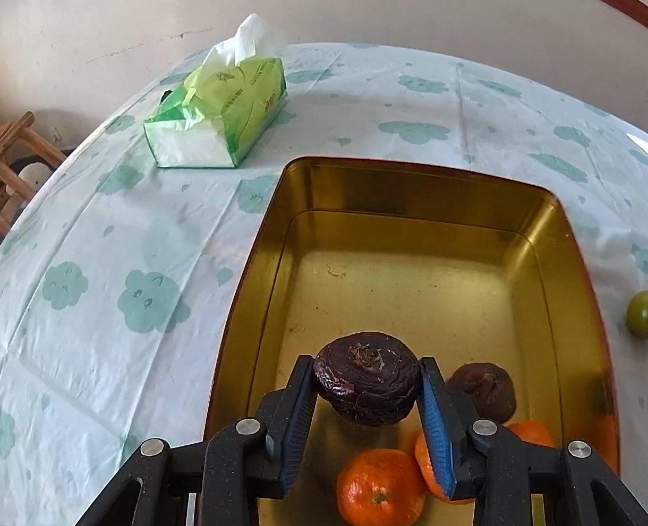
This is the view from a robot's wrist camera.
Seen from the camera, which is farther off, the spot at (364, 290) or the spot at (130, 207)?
the spot at (130, 207)
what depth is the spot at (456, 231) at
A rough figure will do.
21 cm
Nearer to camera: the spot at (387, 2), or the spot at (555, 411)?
the spot at (555, 411)
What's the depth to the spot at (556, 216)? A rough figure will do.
17 cm
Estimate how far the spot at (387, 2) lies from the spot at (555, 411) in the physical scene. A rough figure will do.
88 cm
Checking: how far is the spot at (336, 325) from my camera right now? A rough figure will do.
18 cm
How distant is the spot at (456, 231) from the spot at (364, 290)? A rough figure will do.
8 cm
